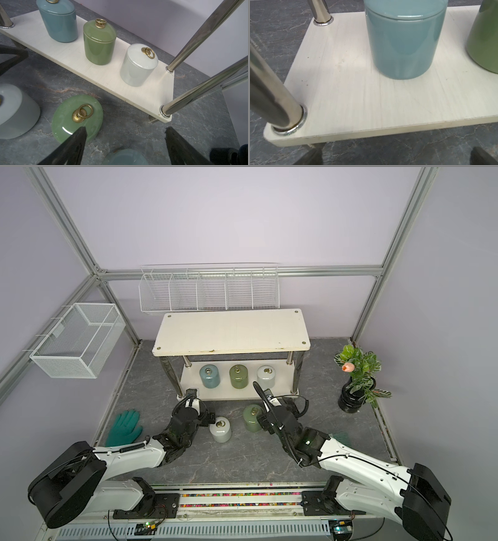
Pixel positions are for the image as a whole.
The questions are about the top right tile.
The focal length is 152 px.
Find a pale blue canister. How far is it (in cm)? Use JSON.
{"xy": [404, 31], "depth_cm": 12.2}
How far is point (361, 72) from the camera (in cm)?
17.9
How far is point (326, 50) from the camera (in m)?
0.20
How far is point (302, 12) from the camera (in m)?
0.39
